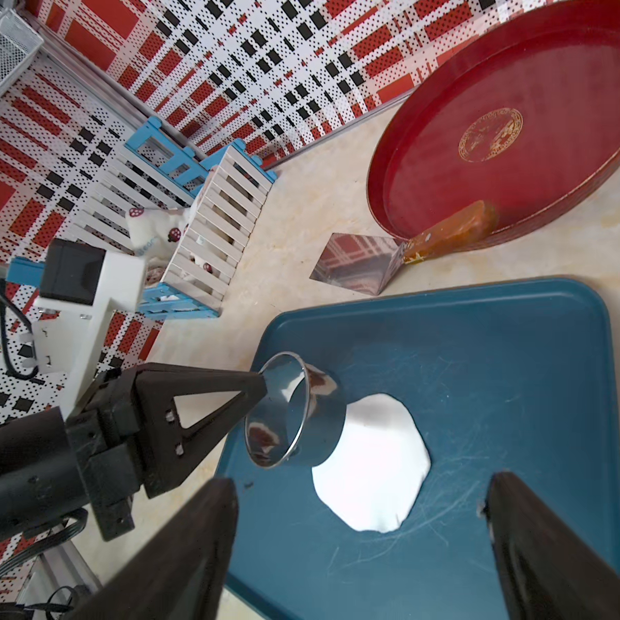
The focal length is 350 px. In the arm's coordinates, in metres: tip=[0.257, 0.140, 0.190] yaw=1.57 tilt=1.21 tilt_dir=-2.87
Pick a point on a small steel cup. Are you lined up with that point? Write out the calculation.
Small steel cup: pixel (276, 420)
Going straight down, the gripper lands at: (525, 553)
Gap right in the image ≈ -0.133 m
Gap up in the image ≈ 0.075 m
Image right, in the arm's axes = (cos(yaw), sin(yaw)) = (cos(1.57), sin(1.57)) = (0.001, 1.000)
Image up, in the arm's axes = (-sin(yaw), cos(yaw)) = (-1.000, 0.001)
Move = gap right · image right + gap up · image up = -0.133 · (0.001, 1.000) + 0.075 · (-1.000, 0.001) = (-0.075, -0.133) m
Target = tip + move = (0.257, 0.140) + (-0.075, -0.133) = (0.182, 0.007) m
Distance to move = √((-0.075)² + (-0.133)²) = 0.153 m
Lined up (within 0.02 m)? 0.153 ≥ 0.02, so no
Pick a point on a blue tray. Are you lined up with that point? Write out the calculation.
Blue tray: pixel (493, 358)
Going straight down, the gripper lands at: (525, 553)
Gap right in the image ≈ 0.009 m (measured in the arm's xy plane; from this camera angle, the point appears left of the landing spot)
Gap up in the image ≈ 0.118 m
Image right, in the arm's axes = (cos(yaw), sin(yaw)) = (cos(1.57), sin(1.57)) = (0.001, 1.000)
Image up, in the arm's axes = (-sin(yaw), cos(yaw)) = (-1.000, 0.001)
Move = gap right · image right + gap up · image up = 0.009 · (0.001, 1.000) + 0.118 · (-1.000, 0.001) = (-0.118, 0.009) m
Target = tip + move = (0.257, 0.140) + (-0.118, 0.009) = (0.139, 0.149) m
Distance to move = √((-0.118)² + 0.009²) = 0.118 m
Lined up (within 0.02 m)? 0.118 ≥ 0.02, so no
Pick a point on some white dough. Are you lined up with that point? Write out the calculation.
White dough: pixel (369, 479)
Going straight down, the gripper lands at: (525, 553)
Gap right in the image ≈ -0.107 m
Gap up in the image ≈ 0.050 m
Image right, in the arm's axes = (cos(yaw), sin(yaw)) = (cos(1.57), sin(1.57)) = (0.001, 1.000)
Image up, in the arm's axes = (-sin(yaw), cos(yaw)) = (-1.000, 0.001)
Move = gap right · image right + gap up · image up = -0.107 · (0.001, 1.000) + 0.050 · (-1.000, 0.001) = (-0.050, -0.107) m
Target = tip + move = (0.257, 0.140) + (-0.050, -0.107) = (0.207, 0.033) m
Distance to move = √((-0.050)² + (-0.107)²) = 0.118 m
Lined up (within 0.02 m)? 0.118 ≥ 0.02, so no
